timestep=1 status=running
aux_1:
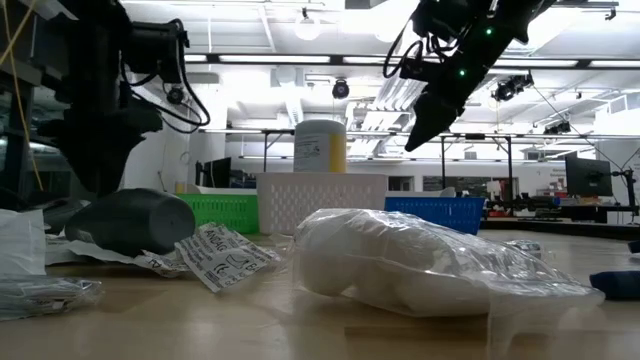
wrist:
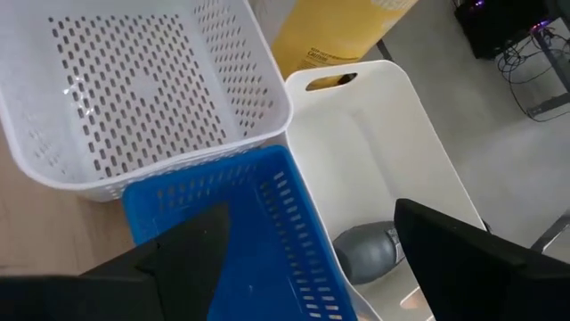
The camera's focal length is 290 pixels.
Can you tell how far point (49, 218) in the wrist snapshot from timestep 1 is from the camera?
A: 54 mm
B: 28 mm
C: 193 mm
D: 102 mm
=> C
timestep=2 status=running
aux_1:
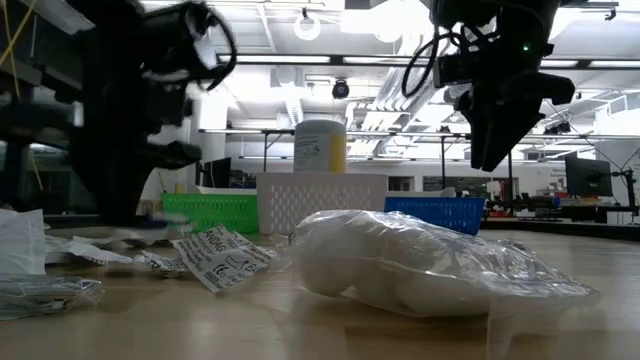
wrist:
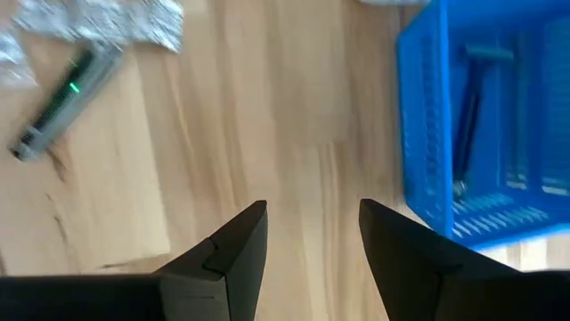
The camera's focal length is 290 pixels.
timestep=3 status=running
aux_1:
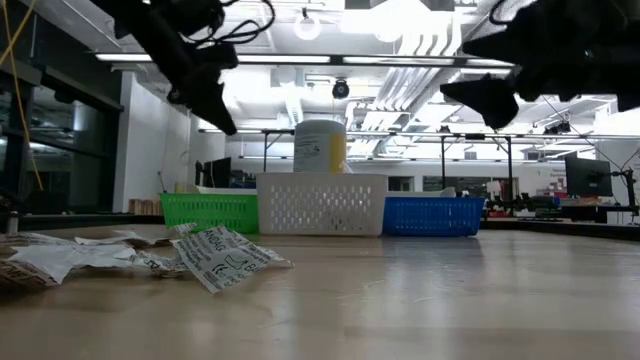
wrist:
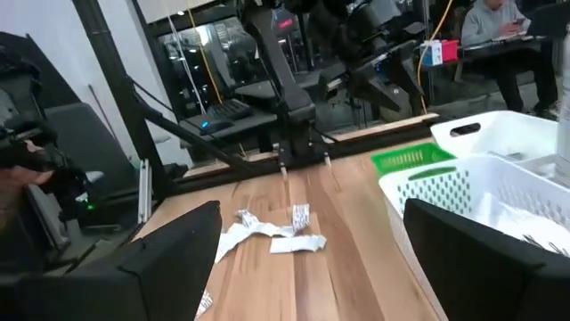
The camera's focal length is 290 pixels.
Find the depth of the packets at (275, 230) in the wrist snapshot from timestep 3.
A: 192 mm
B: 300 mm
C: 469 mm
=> C
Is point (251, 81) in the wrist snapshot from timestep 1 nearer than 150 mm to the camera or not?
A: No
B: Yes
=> A
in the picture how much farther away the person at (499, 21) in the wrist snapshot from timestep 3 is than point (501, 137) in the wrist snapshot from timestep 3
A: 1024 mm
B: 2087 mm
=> B
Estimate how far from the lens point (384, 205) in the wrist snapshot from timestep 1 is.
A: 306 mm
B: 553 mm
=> A
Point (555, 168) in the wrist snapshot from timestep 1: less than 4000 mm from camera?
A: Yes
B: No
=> A
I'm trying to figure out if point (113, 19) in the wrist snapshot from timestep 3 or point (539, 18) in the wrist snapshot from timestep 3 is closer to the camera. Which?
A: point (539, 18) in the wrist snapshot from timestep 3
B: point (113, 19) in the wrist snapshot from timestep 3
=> A
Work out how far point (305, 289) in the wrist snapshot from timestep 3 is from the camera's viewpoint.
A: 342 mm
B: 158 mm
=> A
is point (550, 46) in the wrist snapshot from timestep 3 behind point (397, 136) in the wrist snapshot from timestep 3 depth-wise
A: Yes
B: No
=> A
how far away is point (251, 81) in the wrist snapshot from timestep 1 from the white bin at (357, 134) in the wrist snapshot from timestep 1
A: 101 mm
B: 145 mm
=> B
